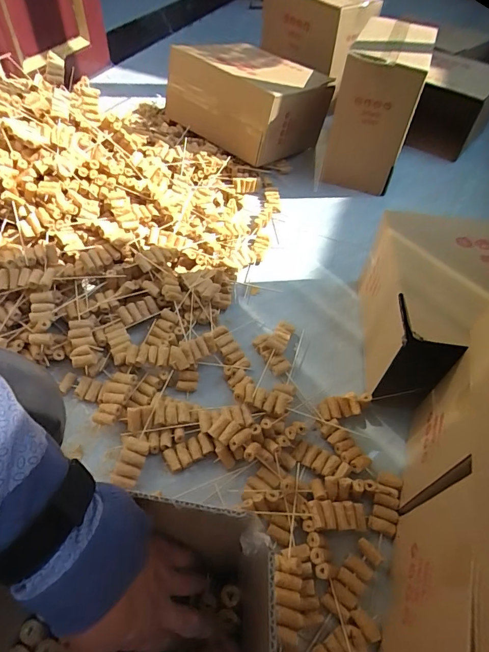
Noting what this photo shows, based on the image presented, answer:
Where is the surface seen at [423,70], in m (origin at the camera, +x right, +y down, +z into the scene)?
(0.421, -0.604, 0.939)

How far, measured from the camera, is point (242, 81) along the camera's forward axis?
1.06 meters

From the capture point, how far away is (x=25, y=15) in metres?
1.21

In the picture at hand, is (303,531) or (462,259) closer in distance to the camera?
(303,531)

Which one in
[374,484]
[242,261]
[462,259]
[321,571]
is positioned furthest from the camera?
[242,261]

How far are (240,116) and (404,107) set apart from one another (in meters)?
0.43

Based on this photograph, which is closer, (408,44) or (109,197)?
(109,197)

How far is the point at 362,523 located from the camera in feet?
1.92

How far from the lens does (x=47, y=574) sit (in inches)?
8.97

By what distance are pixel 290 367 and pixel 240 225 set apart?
40.9cm

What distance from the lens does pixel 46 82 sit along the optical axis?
108.9cm

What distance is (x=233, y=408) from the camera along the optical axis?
0.66 meters

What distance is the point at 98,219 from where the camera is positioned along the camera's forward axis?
0.81 meters

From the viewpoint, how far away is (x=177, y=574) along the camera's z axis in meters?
0.33

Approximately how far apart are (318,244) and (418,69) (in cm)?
47.1

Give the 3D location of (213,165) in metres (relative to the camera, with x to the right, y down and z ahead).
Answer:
(-0.085, -0.437, 1.084)

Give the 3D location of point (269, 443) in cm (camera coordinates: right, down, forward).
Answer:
(4.0, 18.9, 63.9)

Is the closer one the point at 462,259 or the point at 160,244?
the point at 462,259

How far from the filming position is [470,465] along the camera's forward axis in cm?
44.5

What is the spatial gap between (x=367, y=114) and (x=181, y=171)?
52.2cm

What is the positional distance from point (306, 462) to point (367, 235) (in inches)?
24.34

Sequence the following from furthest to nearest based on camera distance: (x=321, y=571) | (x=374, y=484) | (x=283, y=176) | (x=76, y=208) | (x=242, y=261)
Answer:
(x=283, y=176) > (x=242, y=261) > (x=76, y=208) > (x=374, y=484) > (x=321, y=571)

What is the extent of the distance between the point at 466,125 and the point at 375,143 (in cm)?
39.2
